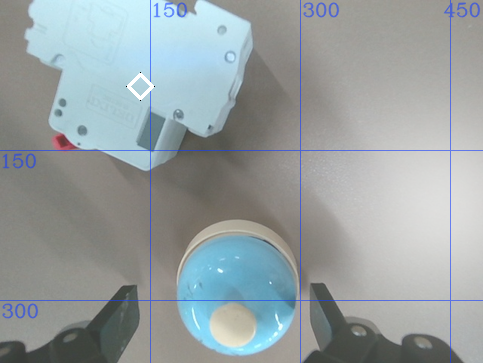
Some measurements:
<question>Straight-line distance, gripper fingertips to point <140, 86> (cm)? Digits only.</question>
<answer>11.4</answer>
